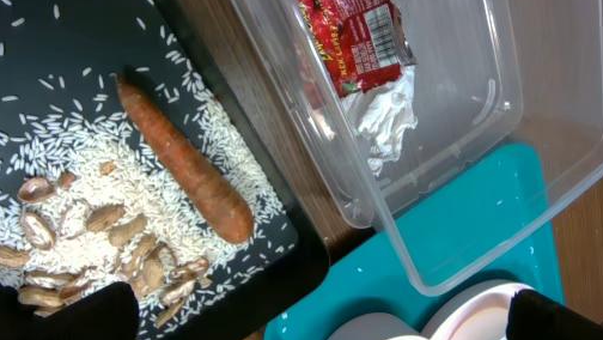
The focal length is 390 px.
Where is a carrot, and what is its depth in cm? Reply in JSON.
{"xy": [215, 196], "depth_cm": 24.4}
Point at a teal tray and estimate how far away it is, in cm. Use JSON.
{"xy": [366, 286], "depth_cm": 35.5}
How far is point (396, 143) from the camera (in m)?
0.27
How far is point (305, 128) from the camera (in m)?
0.28
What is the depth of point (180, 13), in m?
0.22
